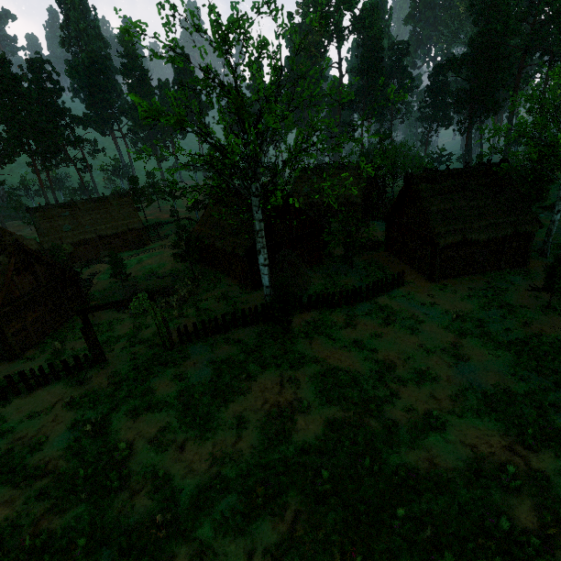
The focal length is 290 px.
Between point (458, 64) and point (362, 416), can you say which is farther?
point (458, 64)

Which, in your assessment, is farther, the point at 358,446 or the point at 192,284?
the point at 192,284

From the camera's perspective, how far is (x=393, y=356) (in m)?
15.9

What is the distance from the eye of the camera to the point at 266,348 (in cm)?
1646

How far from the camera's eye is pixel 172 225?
54378 millimetres

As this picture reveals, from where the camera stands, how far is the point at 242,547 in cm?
790

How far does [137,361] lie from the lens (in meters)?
16.4

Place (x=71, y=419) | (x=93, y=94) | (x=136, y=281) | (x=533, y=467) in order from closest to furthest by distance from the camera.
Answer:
(x=533, y=467), (x=71, y=419), (x=136, y=281), (x=93, y=94)

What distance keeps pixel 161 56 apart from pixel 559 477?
19.2 meters

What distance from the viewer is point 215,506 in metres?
8.92

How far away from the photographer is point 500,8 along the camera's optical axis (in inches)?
1968

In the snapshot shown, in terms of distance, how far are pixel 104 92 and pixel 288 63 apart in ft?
154

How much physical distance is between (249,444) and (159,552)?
12.4ft

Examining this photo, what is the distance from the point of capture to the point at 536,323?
1694 centimetres

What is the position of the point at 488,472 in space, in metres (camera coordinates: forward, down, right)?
(8.81, 5.75, 6.21)

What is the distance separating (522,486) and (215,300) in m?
19.1

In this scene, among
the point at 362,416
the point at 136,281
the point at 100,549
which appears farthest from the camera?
the point at 136,281

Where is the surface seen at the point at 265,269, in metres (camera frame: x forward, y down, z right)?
(18.47, -0.65, -0.96)

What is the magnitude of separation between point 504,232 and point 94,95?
8431 cm

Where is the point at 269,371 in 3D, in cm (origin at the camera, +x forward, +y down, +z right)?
(1461, 453, -53)

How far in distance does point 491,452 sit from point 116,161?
8324 centimetres

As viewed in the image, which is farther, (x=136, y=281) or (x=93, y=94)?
(x=93, y=94)

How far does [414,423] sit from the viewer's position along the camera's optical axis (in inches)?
435
